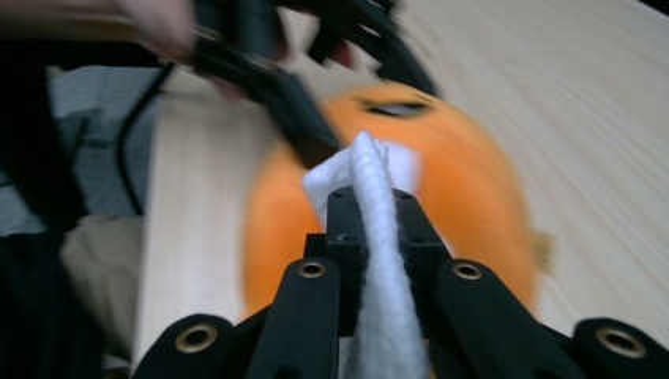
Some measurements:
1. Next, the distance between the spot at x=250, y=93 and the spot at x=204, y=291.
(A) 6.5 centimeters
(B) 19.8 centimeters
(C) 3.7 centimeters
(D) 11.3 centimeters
D
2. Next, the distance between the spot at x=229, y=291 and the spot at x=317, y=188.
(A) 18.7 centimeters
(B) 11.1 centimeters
B
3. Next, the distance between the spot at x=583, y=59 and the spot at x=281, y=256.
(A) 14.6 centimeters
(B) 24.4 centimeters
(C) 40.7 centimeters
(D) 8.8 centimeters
C
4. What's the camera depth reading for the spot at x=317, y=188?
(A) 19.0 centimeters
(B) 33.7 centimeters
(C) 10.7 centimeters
C
